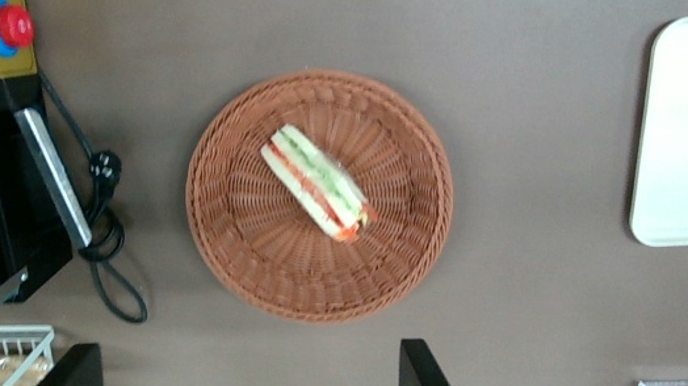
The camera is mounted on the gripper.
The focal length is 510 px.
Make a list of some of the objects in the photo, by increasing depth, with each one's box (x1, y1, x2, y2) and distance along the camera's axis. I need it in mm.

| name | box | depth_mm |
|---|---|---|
| packaged bread | [260, 125, 377, 243] | 505 |
| brown wicker basket | [186, 71, 453, 323] | 615 |

